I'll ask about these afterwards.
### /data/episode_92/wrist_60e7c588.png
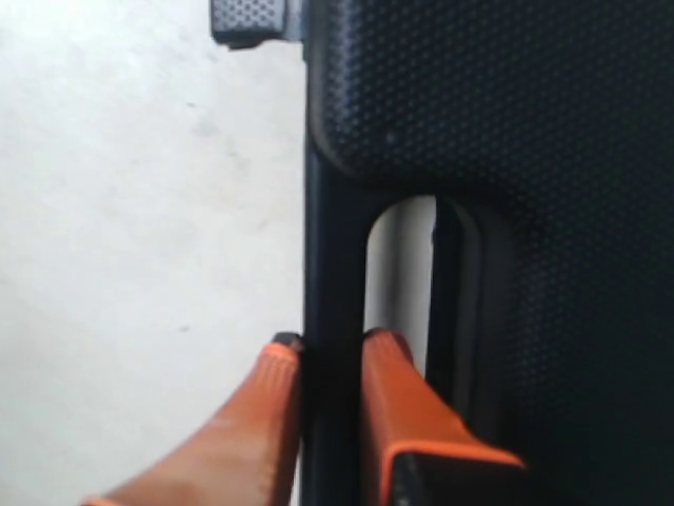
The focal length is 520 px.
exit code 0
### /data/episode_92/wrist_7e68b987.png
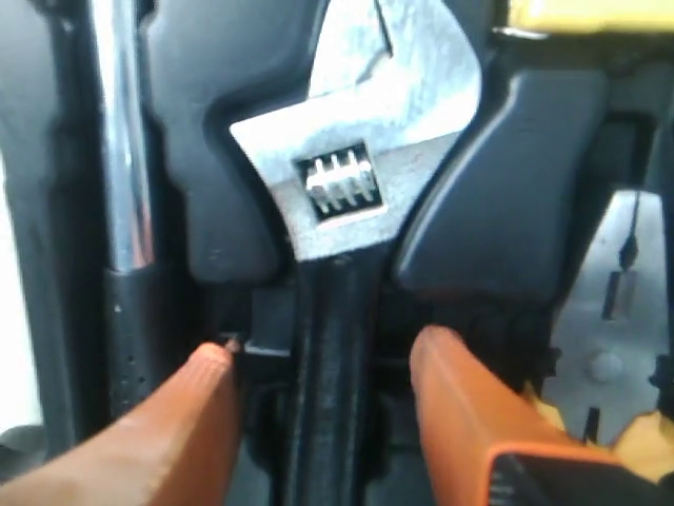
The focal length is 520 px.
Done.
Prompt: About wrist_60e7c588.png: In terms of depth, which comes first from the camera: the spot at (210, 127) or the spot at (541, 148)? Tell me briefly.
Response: The spot at (541, 148) is closer.

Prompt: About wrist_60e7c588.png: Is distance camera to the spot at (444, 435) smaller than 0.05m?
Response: no

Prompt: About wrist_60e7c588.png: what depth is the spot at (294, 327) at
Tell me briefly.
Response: It's about 0.204m away.

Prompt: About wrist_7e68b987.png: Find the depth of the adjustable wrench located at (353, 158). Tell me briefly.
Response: Roughly 0.117m.

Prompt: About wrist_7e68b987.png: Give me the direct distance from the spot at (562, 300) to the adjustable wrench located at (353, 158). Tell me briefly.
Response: It's about 0.062m.

